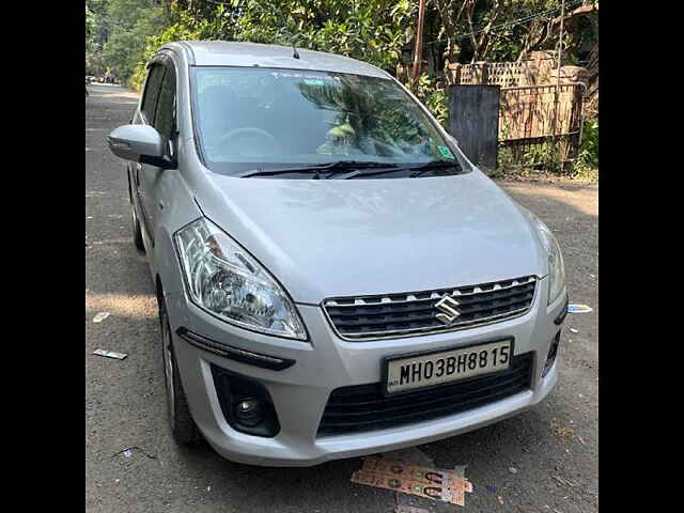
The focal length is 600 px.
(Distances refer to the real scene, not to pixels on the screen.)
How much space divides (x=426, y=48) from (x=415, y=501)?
11.0 m

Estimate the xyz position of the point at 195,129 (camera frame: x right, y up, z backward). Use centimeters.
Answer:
(-70, 61, -285)

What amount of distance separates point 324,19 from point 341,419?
30.3 feet

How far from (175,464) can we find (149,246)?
4.62ft

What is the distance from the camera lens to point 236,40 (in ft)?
35.5

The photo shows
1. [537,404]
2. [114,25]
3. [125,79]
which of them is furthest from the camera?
[114,25]

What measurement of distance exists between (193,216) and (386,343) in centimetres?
98

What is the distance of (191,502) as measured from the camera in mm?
2238

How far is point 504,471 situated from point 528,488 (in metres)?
0.12

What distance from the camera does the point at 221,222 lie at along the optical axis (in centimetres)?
228

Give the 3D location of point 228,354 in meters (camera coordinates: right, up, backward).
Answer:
(-0.38, -0.33, -2.00)

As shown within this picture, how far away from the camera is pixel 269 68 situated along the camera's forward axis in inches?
131

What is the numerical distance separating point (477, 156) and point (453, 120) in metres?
0.64

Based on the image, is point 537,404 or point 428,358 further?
point 537,404

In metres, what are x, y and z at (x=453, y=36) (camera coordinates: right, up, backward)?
(2.14, 4.21, -11.42)

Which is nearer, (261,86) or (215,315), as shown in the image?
(215,315)

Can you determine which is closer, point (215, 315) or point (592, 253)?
point (215, 315)

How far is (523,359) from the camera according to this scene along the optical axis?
2.30m

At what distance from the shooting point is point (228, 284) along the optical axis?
2.07 meters

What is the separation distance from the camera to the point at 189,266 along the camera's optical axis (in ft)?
7.30

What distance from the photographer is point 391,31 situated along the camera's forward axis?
9242 mm

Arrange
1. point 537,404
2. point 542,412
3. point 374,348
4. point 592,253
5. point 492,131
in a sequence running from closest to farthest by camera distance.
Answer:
point 374,348
point 537,404
point 542,412
point 592,253
point 492,131

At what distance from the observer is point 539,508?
2299 millimetres
